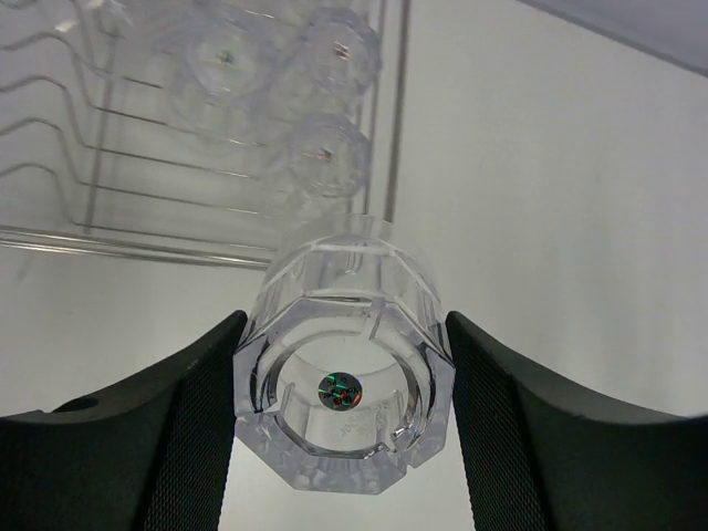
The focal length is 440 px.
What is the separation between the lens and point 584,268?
1.778 ft

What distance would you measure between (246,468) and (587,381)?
41.6 centimetres

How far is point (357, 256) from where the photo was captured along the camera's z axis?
14.6 centimetres

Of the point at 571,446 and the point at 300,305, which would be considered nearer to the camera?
the point at 571,446

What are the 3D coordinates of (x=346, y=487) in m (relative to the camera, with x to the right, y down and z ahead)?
(-0.003, 0.068, 0.133)

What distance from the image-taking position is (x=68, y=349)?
33.6 centimetres

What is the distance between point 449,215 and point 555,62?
0.866 ft

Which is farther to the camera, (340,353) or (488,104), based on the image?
(488,104)

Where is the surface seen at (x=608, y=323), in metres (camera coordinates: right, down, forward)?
(0.326, 0.071, 0.552)

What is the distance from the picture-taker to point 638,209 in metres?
0.586

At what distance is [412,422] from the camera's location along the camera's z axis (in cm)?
13.3

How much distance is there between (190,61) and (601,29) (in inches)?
22.31

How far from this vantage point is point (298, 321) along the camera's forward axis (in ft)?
0.413

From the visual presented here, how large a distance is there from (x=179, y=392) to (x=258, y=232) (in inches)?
12.58

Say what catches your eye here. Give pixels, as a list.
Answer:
- clear cup [344, 377]

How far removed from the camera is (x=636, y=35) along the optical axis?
23.43 inches

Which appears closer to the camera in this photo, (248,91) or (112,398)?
(112,398)

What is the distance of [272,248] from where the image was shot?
39.8cm
